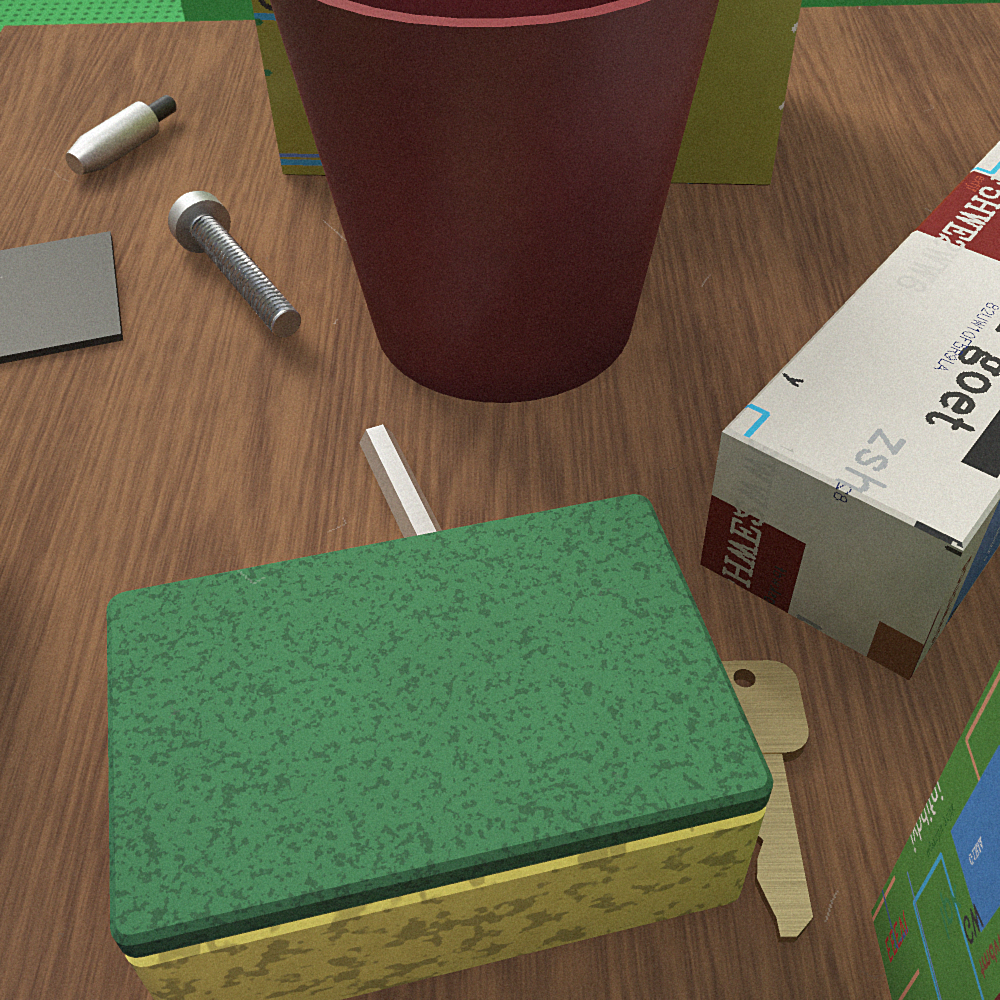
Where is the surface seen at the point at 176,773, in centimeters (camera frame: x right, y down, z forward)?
(-4.5, 3.8, 16.3)

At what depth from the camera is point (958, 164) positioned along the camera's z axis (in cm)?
33.1

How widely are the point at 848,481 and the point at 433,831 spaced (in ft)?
0.301

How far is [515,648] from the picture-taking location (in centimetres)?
17.6

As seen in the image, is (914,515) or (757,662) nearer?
(914,515)

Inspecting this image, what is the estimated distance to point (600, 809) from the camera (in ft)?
0.519

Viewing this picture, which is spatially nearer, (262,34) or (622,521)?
(622,521)

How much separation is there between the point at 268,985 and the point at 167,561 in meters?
0.098

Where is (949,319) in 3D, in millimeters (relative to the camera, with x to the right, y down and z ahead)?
(87, -35, 225)

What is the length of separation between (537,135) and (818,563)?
0.301 ft

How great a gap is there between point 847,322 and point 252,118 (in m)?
0.211

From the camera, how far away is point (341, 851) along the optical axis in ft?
0.508

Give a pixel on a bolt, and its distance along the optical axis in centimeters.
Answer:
[212,238], 29.6 centimeters

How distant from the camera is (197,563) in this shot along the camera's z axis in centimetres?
23.8

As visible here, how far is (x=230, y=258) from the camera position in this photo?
290 mm

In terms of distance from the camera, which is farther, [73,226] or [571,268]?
[73,226]

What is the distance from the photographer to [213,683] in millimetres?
173

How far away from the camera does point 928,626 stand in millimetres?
202
